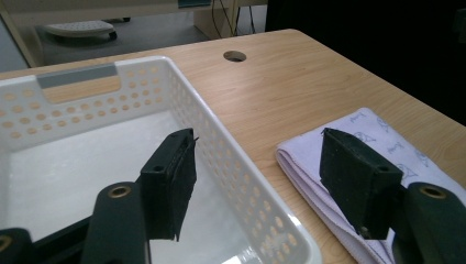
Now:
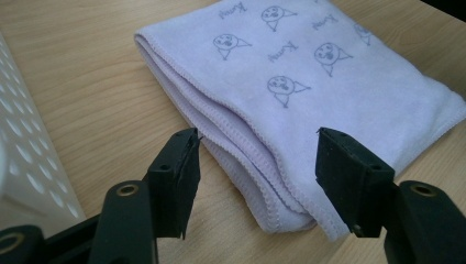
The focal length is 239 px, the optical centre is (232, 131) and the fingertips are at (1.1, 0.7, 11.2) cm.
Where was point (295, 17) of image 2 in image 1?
[374, 141]
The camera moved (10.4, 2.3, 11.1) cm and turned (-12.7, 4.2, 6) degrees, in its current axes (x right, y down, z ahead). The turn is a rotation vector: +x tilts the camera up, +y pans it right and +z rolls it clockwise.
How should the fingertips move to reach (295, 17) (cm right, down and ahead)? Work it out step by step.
Same point in image 1: (374, 141)
Lens distortion: small
Corrected for the turn = (374, 141) rotated by (12.7, -4.2, -6) degrees = (352, 74)
Parallax in x = 352 - 295 = 57 px
Pixels from centre = 352 - 232 = 120 px
Depth = (focal length * move right - pixels from centre * move ahead) / parallax = (239 * 10.4 - 120 * 11.1) / 57 = (2485.6 - 1332) / 57 = 1153.6 / 57 = 20.2 cm
Right of the camera ≈ 5.3 cm
Down from the camera ≈ -9.8 cm
From the fingertips = (right, down, depth) - fingertips = (5.3, -9.8, 20.2) - (1.1, 0.7, 11.2) = (4.2, -10.5, 9.0) cm
Between the fingers? no
